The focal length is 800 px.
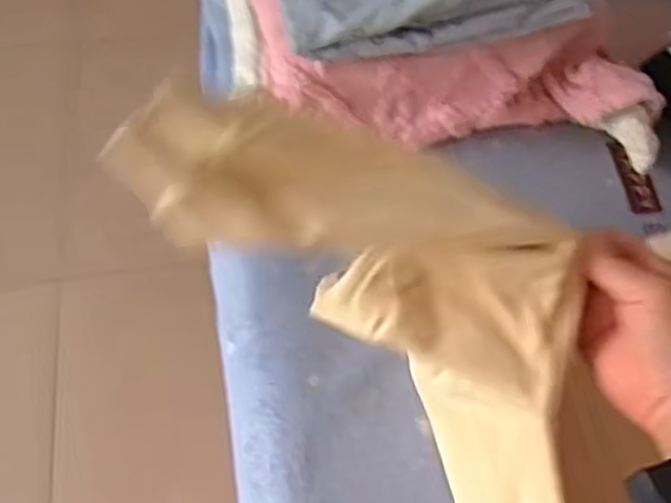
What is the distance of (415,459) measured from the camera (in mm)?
580

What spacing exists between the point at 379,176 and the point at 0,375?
1.45 metres

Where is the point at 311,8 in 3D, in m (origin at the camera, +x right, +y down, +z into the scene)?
(-0.020, -0.203, 0.660)

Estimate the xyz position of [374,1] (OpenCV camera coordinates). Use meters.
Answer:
(0.032, -0.204, 0.647)

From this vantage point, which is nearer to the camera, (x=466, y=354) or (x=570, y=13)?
(x=466, y=354)

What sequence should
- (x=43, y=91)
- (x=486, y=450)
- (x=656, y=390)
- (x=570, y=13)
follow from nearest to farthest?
(x=656, y=390) → (x=486, y=450) → (x=570, y=13) → (x=43, y=91)

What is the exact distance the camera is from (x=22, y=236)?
1.82m

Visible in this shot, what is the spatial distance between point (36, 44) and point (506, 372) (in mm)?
1771

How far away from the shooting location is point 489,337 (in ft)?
1.65

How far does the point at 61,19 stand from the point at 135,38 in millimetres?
205

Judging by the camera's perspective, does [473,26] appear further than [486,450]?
Yes

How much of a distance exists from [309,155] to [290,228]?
46mm

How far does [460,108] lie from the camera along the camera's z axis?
0.69m

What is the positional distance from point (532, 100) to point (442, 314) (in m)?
0.29

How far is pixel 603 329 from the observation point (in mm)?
498

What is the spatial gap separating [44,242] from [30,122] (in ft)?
1.00

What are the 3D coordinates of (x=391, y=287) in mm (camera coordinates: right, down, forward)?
(36, 23, 520)

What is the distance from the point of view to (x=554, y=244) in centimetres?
49.0

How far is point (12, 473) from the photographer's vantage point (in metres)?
1.65

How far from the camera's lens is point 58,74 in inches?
75.70

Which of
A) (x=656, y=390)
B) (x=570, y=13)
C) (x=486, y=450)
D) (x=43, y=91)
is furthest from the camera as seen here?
(x=43, y=91)

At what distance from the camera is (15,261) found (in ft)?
5.94
